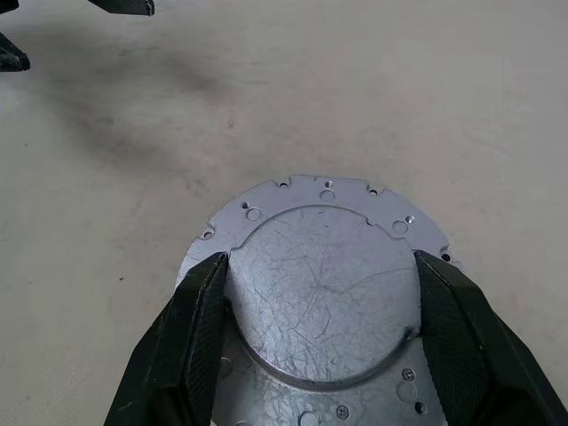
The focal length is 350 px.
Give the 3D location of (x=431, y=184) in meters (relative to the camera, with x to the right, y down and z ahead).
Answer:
(0.074, -0.014, 0.172)

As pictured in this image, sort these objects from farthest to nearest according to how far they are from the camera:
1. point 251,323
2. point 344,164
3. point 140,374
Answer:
point 344,164 → point 251,323 → point 140,374

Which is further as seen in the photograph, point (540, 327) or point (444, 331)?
point (540, 327)

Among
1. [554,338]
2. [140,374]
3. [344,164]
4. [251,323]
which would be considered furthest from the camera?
[344,164]

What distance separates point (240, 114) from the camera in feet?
0.661

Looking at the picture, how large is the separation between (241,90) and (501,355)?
0.190 m

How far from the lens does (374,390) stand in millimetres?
83

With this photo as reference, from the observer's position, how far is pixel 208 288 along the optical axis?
81mm

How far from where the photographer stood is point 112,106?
8.07 inches

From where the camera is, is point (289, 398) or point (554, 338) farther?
point (554, 338)

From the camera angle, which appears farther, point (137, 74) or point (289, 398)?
point (137, 74)

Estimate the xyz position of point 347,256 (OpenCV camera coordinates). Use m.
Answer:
(0.019, 0.012, 0.100)

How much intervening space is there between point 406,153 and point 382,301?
0.369 feet

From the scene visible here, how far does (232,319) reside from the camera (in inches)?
3.70

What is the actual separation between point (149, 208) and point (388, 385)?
12.9 centimetres

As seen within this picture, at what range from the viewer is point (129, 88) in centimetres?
21.3

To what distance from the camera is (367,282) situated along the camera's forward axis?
3.77 inches

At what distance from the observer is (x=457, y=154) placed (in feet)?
0.597

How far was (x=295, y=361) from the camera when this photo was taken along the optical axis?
0.085m

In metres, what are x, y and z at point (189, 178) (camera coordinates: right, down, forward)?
(-0.046, -0.018, 0.176)

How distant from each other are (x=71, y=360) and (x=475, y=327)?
133mm

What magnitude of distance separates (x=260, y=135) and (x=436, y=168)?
0.093 m

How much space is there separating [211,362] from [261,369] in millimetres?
15
